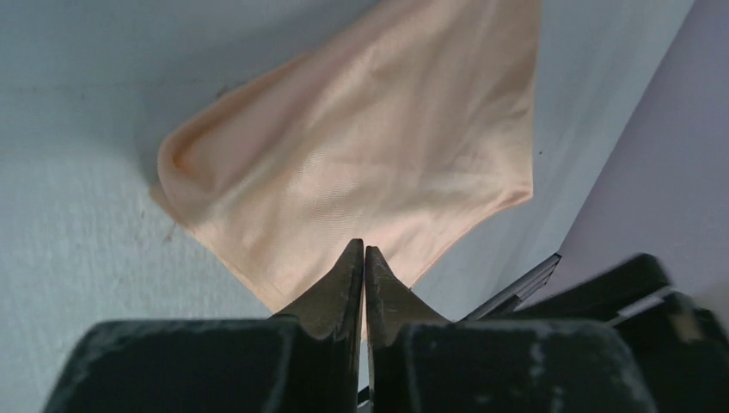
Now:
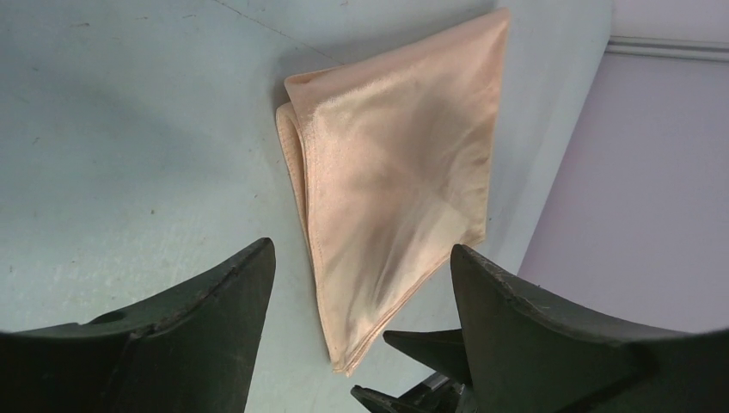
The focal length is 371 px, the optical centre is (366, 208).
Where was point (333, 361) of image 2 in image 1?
hidden
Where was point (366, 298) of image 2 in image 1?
hidden
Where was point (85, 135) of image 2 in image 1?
out of view
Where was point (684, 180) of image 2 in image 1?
out of view
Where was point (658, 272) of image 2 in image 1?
out of view
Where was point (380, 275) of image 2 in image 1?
hidden
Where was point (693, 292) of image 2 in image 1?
out of view
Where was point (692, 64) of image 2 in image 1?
out of view
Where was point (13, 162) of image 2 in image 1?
out of view
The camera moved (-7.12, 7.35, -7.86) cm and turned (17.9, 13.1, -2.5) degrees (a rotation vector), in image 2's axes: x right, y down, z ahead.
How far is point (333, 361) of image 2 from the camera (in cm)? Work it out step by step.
Same point in image 1: hidden, so can't triangulate
Estimated depth ≈ 30.4 cm
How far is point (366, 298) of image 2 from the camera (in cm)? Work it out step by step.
Same point in image 1: hidden, so can't triangulate
Estimated depth ≈ 31.3 cm
